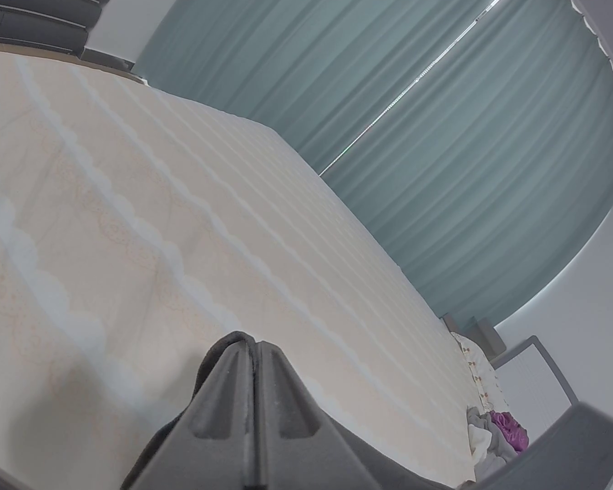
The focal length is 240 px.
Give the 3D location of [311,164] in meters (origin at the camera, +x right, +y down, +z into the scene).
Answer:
(0.042, -0.478, 1.381)

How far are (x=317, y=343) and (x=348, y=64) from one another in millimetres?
1466

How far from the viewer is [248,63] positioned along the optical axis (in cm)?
119.8

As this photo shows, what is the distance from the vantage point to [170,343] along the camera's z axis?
109 mm

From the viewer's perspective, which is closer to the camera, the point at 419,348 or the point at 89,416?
the point at 89,416

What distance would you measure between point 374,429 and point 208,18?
6.707 ft

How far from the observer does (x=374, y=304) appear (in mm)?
441

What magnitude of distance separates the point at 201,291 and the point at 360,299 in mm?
299

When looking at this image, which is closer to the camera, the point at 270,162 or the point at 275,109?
the point at 270,162

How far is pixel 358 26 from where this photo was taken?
104.5 centimetres

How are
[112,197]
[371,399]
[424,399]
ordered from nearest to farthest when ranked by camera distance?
1. [112,197]
2. [371,399]
3. [424,399]

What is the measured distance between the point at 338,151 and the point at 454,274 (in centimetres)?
112.5

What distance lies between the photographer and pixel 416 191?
1.37m

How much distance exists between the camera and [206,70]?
1.23 metres

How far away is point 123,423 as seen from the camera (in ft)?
0.22

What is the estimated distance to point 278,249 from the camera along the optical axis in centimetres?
27.8

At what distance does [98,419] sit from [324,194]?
76.7 cm

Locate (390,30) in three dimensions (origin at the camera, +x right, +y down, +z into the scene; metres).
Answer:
(0.549, -1.188, 1.029)

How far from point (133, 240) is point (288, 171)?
52.3 centimetres

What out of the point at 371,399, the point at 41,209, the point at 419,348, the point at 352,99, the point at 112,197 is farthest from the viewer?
the point at 352,99

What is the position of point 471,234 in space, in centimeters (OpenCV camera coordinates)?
(107.3, -5.3, 141.1)

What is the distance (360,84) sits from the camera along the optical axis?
118.1 centimetres

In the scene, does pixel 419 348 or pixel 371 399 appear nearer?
pixel 371 399
